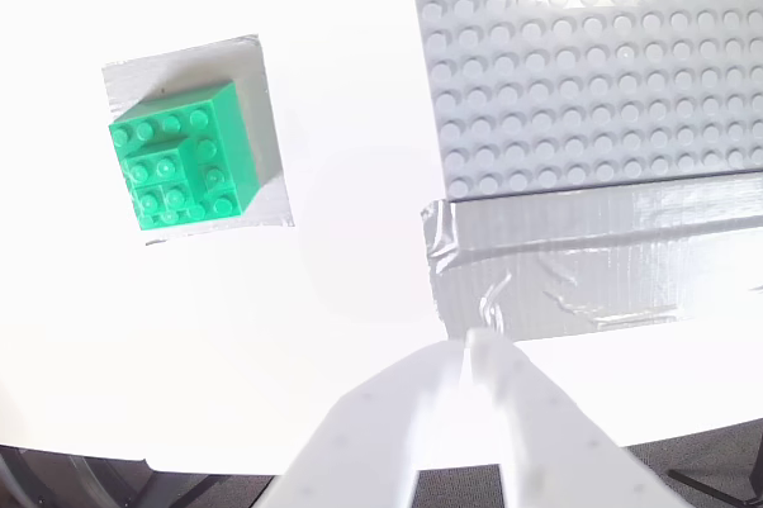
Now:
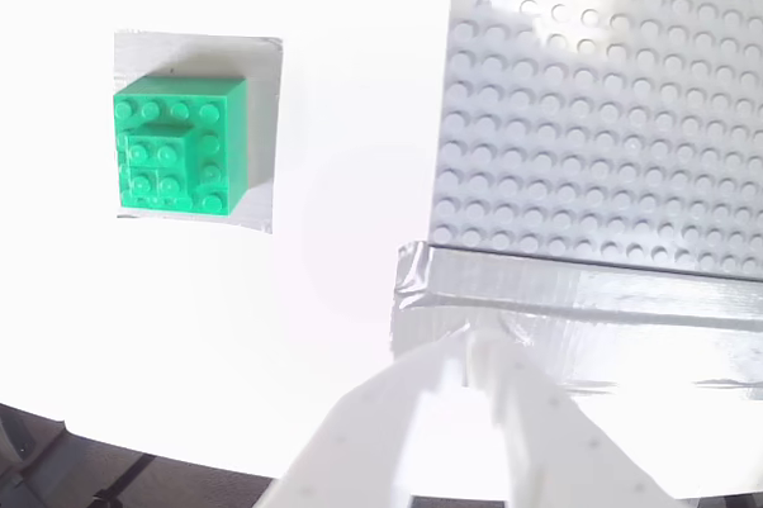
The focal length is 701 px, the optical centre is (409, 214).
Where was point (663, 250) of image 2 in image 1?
[686, 154]
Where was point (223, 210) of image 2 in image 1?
[235, 210]
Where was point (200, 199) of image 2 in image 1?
[211, 205]
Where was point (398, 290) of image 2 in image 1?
[431, 255]
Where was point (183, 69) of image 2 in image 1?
[172, 86]
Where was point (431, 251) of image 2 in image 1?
[452, 207]
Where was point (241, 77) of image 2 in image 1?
[228, 81]
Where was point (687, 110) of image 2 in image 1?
[670, 7]
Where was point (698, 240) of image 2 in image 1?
[721, 135]
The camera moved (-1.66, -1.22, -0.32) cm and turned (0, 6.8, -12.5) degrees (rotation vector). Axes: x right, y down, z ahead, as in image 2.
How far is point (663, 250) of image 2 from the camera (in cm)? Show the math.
Match in image 1: (686, 154)
Lens distortion: too large to triangulate
Depth ≈ 19.2 cm
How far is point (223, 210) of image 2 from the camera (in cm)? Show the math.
Match in image 1: (235, 210)
Lens distortion: small
Corrected for the turn = (235, 210) rotated by (0, -6.8, 12.5) degrees = (149, 162)
Parallax in x = 149 - 223 = -74 px
Pixels from centre = 149 - 409 = -260 px
Depth = (focal length * move right - pixels from centre * move ahead) / parallax = (701 * (-1.66) - (-260) * (-0.32)) / (-74) = (-1163.66 - 83.2) / (-74) = -1246.86 / (-74) = 16.8 cm
